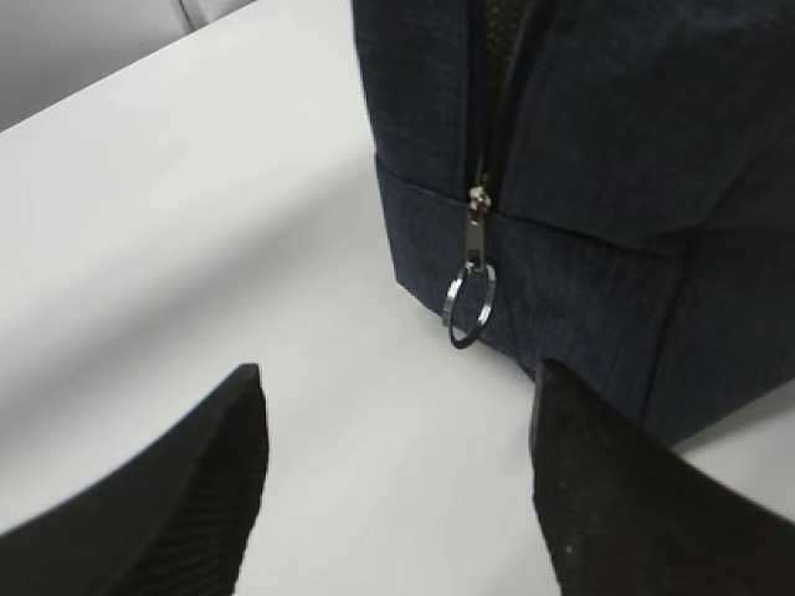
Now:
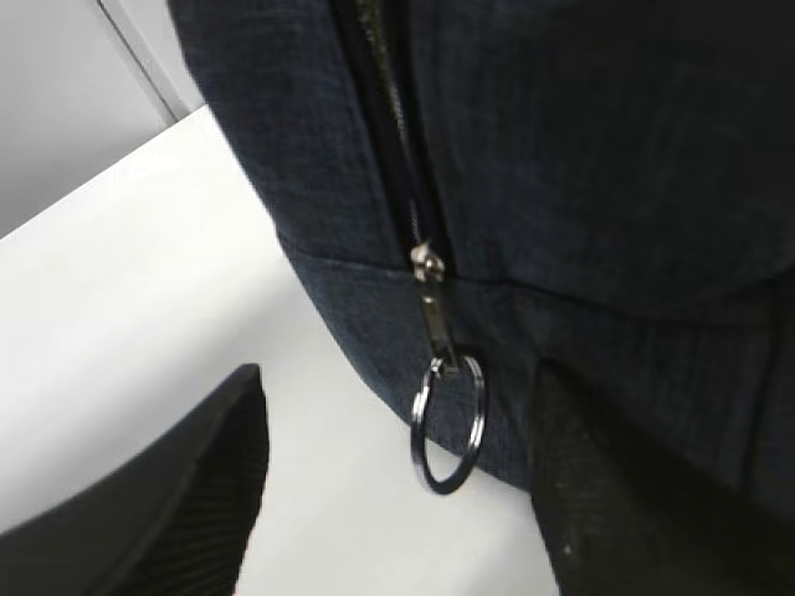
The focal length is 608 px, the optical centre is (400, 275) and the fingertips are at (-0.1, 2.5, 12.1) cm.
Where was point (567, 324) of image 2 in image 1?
[562, 250]
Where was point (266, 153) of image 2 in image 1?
[392, 107]
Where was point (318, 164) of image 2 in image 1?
[425, 121]
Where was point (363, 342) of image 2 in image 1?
[417, 244]
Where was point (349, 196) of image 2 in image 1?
[440, 146]
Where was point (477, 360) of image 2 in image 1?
[494, 269]
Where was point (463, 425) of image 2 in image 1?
[475, 312]
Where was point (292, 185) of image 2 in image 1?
[404, 131]
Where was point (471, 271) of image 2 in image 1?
[508, 209]
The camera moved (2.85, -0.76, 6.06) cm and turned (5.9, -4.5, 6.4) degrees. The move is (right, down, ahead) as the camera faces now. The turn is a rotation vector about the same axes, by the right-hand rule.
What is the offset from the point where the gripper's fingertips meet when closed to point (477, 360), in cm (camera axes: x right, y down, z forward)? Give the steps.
Match in image 1: (494, 269)
Lens distortion: small
Corrected for the turn = (494, 269) rotated by (-5.9, 4.5, -6.4) degrees = (546, 319)
Parallax in x = 546 − 477 = 69 px
Pixels from centre = 546 − 400 = 146 px
Depth = (focal length × move right − pixels from centre × move ahead) ÷ parallax = (608 × 2.85 − 146 × 6.06) ÷ 69 = (1732.8 − 884.76) ÷ 69 = 848.04 ÷ 69 = 12.3 cm
Right of the camera = (x − centre x) × depth ÷ focal length = (477 − 400) × 12.3 ÷ 608 = 1.6 cm
Down from the camera = (y − centre y) × depth ÷ focal length = (360 − 275) × 12.3 ÷ 608 = 1.7 cm
Offset = (right, down, depth) − fingertips = (1.6, 1.7, 12.3) − (-0.1, 2.5, 12.1) = (1.7, -0.8, 0.2) cm
Would closing now pinch that exact spot? yes
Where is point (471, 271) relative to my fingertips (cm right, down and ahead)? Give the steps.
Match in image 1: (508, 209)
Lens distortion: small
Corrected for the turn = (508, 209) rotated by (-5.9, 4.5, -6.4) degrees = (552, 257)
Parallax in x = 552 − 471 = 81 px
Pixels from centre = 552 − 400 = 152 px
Depth = (focal length × move right − pixels from centre × move ahead) ÷ parallax = (608 × 2.85 − 152 × 6.06) ÷ 81 = (1732.8 − 921.12) ÷ 81 = 811.68 ÷ 81 = 10.0 cm
Right of the camera = (x − centre x) × depth ÷ focal length = (471 − 400) × 10.0 ÷ 608 = 1.2 cm
Down from the camera = (y − centre y) × depth ÷ focal length = (271 − 275) × 10.0 ÷ 608 = -0.1 cm
Offset = (right, down, depth) − fingertips = (1.2, -0.1, 10.0) − (-0.1, 2.5, 12.1) = (1.3, -2.6, -2.1) cm
Would closing now pinch that exact spot? no
